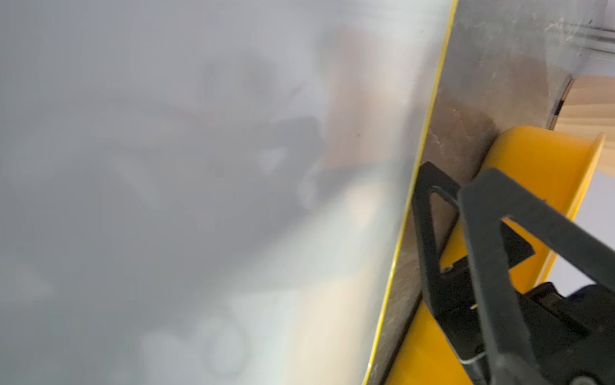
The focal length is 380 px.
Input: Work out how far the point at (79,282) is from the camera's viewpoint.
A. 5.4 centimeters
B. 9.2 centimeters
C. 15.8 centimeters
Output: B
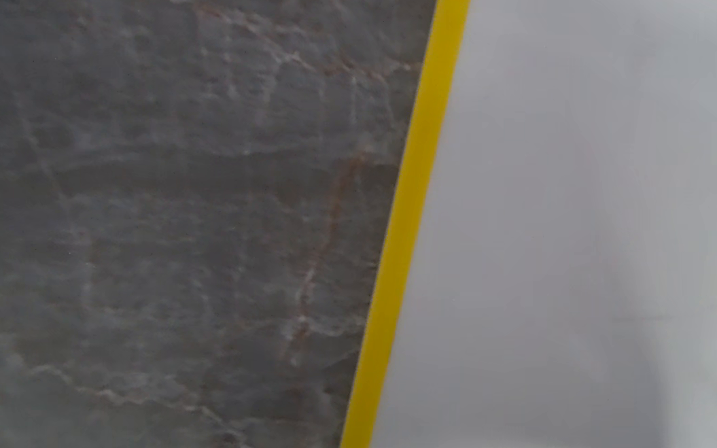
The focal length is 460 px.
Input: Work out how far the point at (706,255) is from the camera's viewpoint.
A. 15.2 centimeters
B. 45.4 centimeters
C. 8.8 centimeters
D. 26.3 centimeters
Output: C
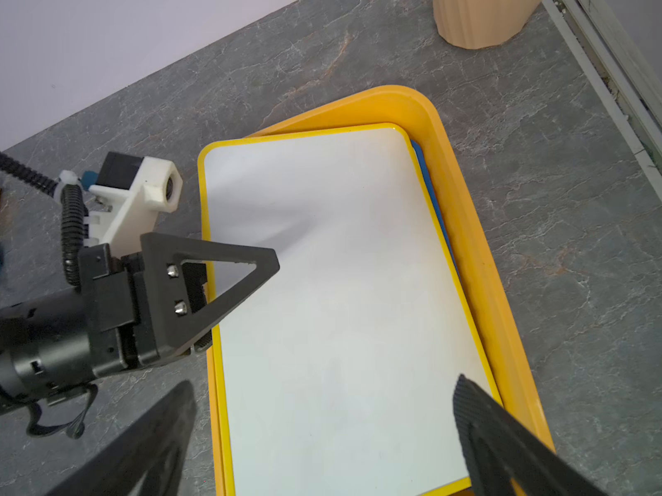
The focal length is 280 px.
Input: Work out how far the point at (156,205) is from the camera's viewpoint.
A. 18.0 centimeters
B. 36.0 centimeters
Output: A
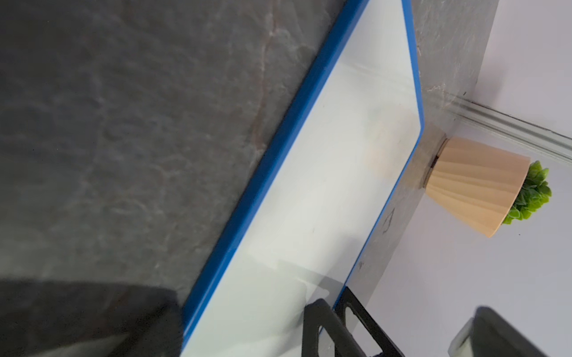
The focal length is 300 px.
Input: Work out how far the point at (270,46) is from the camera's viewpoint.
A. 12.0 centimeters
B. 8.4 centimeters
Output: B
